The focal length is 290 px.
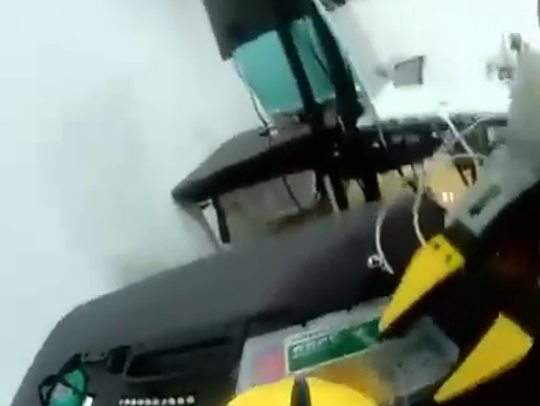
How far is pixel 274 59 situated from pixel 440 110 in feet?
2.007

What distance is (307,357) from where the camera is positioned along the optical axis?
5.61 inches

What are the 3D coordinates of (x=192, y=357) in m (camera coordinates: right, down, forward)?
(-0.061, 0.110, 0.186)

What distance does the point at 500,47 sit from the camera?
1654 millimetres

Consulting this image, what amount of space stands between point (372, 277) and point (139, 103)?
3.649 ft

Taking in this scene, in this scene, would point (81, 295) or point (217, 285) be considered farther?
point (81, 295)

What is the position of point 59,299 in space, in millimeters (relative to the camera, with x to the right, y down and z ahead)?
(-459, 177, 473)

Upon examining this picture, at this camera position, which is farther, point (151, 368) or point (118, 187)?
point (118, 187)

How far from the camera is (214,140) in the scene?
5.507 feet

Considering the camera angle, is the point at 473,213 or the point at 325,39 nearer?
the point at 473,213

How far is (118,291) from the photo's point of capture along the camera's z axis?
41.2 cm

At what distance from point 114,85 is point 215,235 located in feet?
2.514

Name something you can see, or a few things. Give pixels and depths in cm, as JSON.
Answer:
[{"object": "case", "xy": [370, 349], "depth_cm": 13.0}]

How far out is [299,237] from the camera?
1.091 ft

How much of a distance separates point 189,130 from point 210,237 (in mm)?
558

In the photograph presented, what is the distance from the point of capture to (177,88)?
4.525ft

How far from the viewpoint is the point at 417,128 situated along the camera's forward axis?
1.010 ft

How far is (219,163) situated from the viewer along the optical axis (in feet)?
3.757
